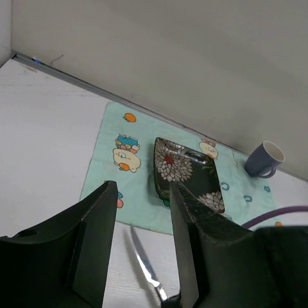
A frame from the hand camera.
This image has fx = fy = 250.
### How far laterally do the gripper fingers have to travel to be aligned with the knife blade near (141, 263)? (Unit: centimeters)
Left: 1.4 centimeters.

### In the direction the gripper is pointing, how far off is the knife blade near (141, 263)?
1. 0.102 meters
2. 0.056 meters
2

